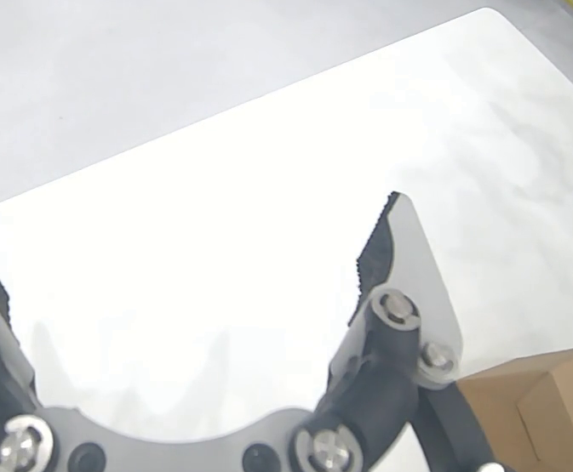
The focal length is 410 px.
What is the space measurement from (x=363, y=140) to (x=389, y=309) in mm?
376

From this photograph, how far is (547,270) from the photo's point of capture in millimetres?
491

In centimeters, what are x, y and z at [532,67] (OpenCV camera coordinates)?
(36.6, -25.3, 66.8)

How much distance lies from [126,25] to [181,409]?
4.136ft

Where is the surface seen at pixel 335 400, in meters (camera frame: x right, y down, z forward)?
(0.008, 0.028, 0.079)

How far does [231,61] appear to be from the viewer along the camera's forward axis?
1.279 metres

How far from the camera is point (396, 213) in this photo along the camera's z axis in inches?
4.62

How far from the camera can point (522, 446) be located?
342 mm

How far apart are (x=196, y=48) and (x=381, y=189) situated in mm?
1048

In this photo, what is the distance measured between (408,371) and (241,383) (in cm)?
22.9

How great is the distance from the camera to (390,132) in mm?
472

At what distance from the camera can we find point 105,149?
3.197 ft

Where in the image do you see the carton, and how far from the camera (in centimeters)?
(567,423), 31.2 centimeters

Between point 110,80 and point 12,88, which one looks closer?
point 12,88

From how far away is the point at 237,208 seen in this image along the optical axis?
0.347m

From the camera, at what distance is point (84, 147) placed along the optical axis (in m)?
0.950

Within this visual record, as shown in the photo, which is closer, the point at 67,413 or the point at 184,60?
the point at 67,413
